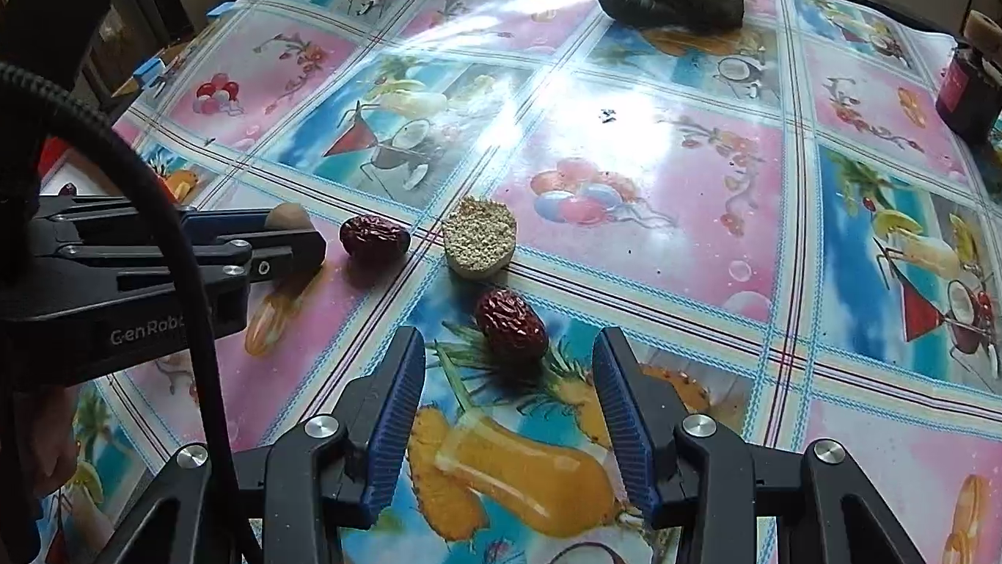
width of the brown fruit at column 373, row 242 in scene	2 centimeters
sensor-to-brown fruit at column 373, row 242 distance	18 centimeters
